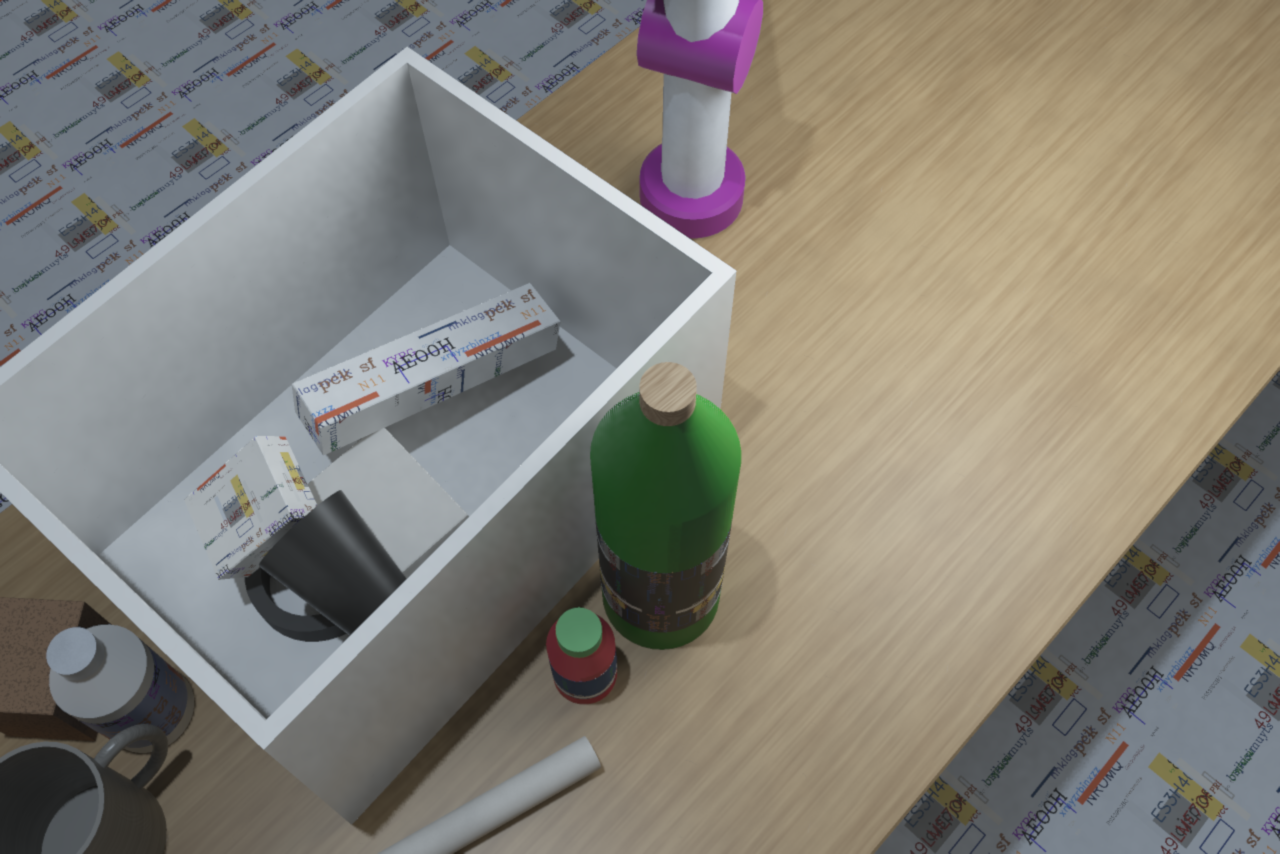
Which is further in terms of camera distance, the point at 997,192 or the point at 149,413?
the point at 997,192

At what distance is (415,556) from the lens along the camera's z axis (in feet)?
2.816

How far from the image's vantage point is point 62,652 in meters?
0.757

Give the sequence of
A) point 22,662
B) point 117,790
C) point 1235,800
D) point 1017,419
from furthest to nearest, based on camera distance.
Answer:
1. point 1235,800
2. point 1017,419
3. point 22,662
4. point 117,790

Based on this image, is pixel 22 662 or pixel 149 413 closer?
pixel 22 662

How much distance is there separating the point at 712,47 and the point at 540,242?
0.191m

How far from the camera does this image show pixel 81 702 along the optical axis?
0.774 meters

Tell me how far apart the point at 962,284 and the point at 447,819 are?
60.1 centimetres

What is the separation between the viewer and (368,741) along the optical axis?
76.8 centimetres

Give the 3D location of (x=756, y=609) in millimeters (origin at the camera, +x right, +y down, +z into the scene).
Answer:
(86, 135, 913)

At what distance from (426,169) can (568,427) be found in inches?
13.17

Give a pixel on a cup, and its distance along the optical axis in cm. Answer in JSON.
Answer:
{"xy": [335, 564], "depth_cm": 79.3}

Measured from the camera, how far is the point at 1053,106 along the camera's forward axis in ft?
3.740

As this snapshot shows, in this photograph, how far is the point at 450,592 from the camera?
2.384ft

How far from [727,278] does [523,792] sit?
36.8 centimetres

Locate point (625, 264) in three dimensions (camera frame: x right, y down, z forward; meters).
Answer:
(-0.010, -0.114, 0.864)

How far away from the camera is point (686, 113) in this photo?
95.7 cm

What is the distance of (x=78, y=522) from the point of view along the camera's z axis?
2.917 feet
